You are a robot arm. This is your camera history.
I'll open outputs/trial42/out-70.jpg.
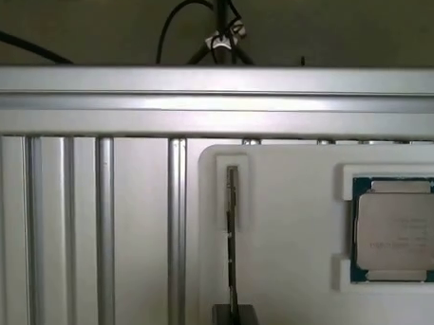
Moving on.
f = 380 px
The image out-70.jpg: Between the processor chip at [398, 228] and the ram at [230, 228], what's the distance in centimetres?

8.2 cm

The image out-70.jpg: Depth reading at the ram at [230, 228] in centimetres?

18.5 cm

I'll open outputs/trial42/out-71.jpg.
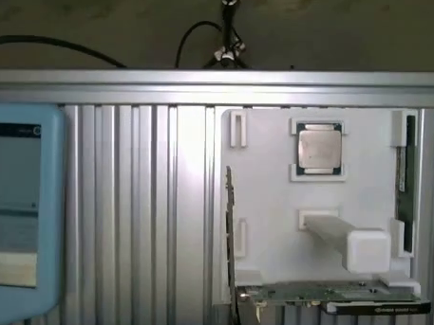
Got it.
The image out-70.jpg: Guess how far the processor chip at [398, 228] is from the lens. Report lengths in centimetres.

18.3 cm

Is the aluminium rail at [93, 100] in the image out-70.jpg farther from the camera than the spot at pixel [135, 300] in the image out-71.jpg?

No

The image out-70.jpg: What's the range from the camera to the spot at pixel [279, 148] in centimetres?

19.7 cm

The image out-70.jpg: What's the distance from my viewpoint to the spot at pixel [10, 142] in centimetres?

20.3 cm

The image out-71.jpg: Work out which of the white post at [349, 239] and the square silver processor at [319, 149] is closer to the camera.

The white post

